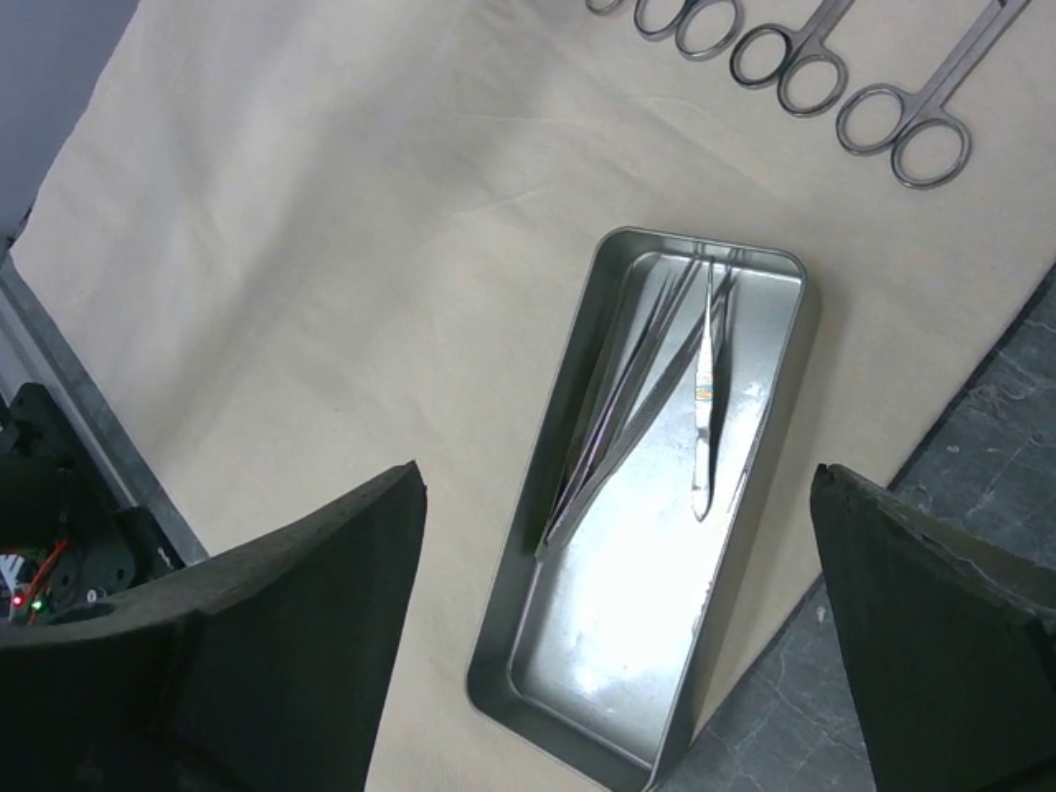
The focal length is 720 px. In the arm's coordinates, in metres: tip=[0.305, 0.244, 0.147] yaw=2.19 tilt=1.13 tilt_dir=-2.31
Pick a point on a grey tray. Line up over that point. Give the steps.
Grey tray: at (604, 619)
Going straight down, the gripper lands at: (765, 506)
Gap right in the picture ≈ -0.069 m
Gap up in the picture ≈ -0.044 m
Picture right, in the arm's axes = (cos(yaw), sin(yaw)) = (cos(2.19), sin(2.19)) = (-0.580, 0.814)
Picture up, in the arm's axes = (-sin(yaw), cos(yaw)) = (-0.814, -0.580)
Move = gap right * picture right + gap up * picture up = -0.069 * (-0.580, 0.814) + (-0.044) * (-0.814, -0.580) = (0.076, -0.031) m
New position = tip + move = (0.305, 0.244) + (0.076, -0.031) = (0.381, 0.213) m
Distance to move = sqrt(0.076^2 + (-0.031)^2) = 0.082 m
Lined up already (within 0.02 m)? 0.082 >= 0.02, so no
